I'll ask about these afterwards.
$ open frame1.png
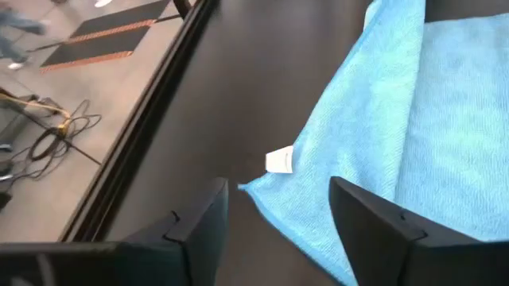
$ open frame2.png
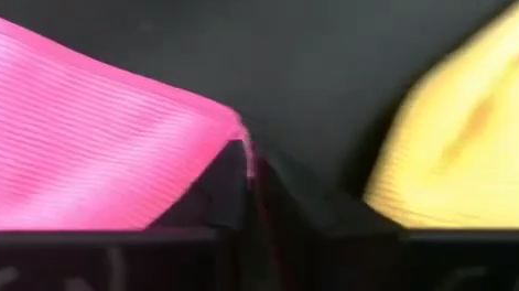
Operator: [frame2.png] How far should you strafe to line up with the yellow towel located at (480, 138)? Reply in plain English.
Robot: Something like 6.5 centimetres to the right.
